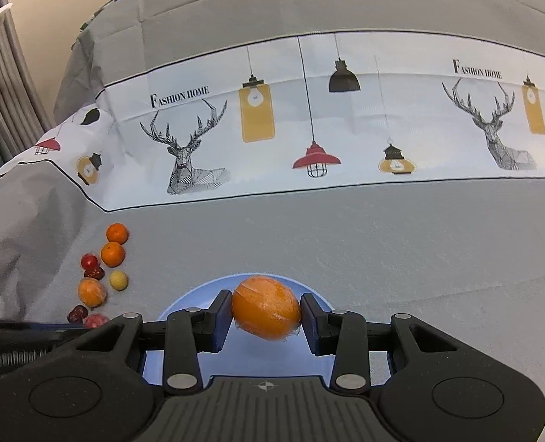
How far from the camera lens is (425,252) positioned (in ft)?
1.007

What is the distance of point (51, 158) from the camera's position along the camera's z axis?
407 mm

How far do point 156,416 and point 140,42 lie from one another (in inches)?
25.70

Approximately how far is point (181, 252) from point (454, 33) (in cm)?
64.2

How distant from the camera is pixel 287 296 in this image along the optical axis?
0.442 feet

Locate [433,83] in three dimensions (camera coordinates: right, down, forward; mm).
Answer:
(303, -262, 433)

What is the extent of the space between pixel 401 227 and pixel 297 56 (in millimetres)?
353

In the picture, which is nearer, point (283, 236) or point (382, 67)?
point (283, 236)

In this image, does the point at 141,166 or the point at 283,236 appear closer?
the point at 283,236

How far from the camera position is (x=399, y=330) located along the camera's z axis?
80 mm

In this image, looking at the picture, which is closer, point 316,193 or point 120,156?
point 316,193

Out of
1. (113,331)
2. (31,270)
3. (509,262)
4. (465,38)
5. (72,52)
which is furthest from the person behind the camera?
(72,52)

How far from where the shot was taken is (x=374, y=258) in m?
0.316

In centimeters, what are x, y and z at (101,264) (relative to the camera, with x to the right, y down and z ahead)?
(-26.6, 6.5, 38.7)

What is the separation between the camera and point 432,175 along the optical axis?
41.0 centimetres

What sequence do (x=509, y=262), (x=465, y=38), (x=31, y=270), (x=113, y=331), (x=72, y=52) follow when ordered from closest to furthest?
1. (x=113, y=331)
2. (x=509, y=262)
3. (x=31, y=270)
4. (x=465, y=38)
5. (x=72, y=52)

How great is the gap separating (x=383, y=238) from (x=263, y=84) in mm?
351

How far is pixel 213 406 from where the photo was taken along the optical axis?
4.8 cm

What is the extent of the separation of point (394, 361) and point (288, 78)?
0.506 m

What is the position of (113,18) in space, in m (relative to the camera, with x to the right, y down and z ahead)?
(-0.356, -0.469, 0.453)

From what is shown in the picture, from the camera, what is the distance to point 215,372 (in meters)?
0.241

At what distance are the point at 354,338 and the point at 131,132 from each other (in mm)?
620

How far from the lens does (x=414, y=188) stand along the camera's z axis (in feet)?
1.301
